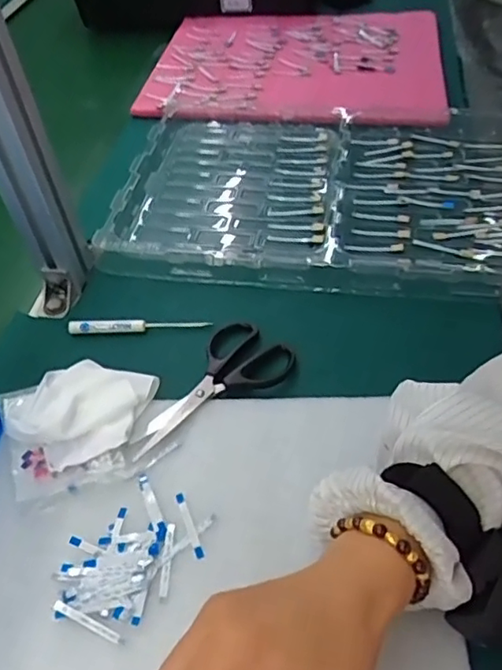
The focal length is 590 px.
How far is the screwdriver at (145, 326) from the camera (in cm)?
54.8
